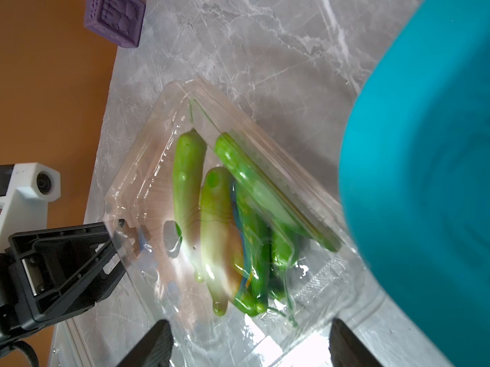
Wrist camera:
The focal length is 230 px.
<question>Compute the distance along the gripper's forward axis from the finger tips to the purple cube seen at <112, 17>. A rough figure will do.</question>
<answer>31 cm.</answer>
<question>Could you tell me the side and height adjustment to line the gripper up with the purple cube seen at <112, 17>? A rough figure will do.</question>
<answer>Left: 19 cm; up: 16 cm.</answer>
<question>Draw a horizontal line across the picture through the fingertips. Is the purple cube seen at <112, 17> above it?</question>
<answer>Yes.</answer>
